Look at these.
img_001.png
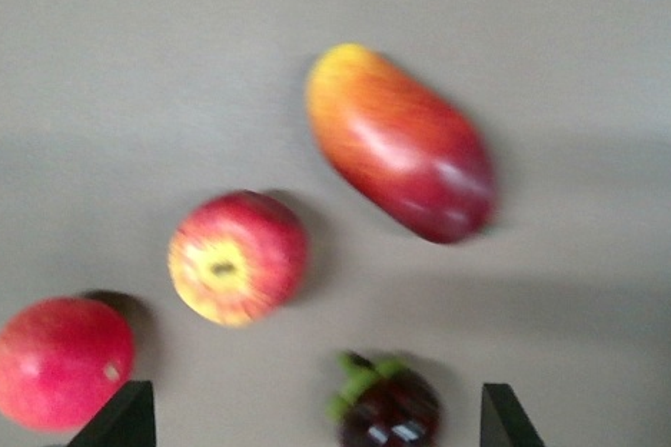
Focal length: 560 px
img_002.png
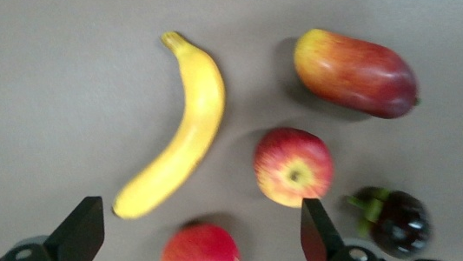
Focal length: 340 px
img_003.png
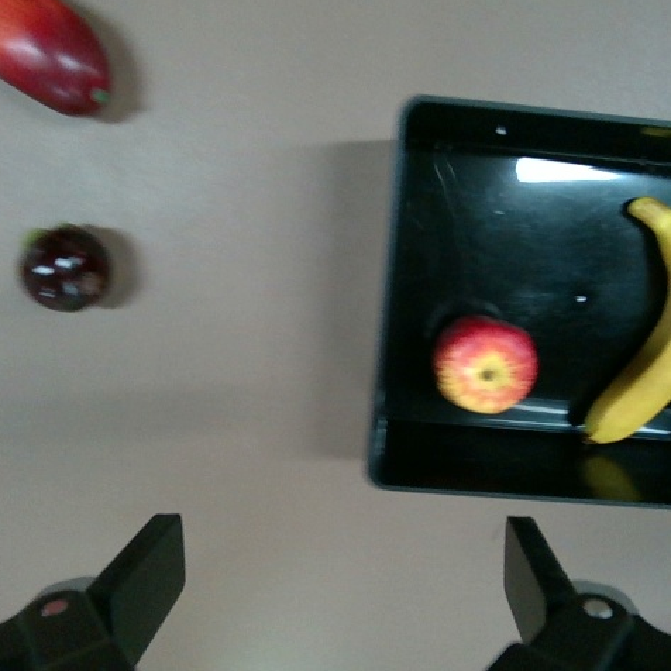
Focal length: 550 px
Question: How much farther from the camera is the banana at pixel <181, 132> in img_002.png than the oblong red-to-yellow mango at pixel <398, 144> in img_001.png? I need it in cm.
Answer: 5.5

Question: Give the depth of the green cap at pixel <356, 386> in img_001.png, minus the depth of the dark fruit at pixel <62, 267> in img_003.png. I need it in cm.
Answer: -6.5

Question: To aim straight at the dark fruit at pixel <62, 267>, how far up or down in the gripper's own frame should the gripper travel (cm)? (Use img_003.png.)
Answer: up 9.3

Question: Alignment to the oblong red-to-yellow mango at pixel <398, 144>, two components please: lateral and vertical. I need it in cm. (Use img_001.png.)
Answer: right 3.2, then up 8.1

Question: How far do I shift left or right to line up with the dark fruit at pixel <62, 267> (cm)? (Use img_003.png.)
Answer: left 20.6

